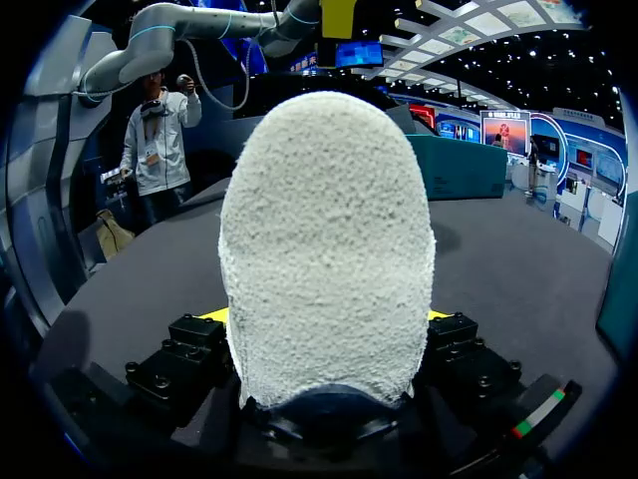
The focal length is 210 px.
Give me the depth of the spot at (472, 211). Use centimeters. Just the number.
35
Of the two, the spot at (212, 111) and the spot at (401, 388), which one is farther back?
spot at (212, 111)
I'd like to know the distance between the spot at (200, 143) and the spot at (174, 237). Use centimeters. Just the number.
252
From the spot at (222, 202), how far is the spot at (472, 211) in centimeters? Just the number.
57
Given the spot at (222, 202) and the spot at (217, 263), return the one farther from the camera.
spot at (222, 202)
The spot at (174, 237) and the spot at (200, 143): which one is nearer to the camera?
spot at (174, 237)
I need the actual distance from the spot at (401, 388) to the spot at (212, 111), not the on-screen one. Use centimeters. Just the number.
293
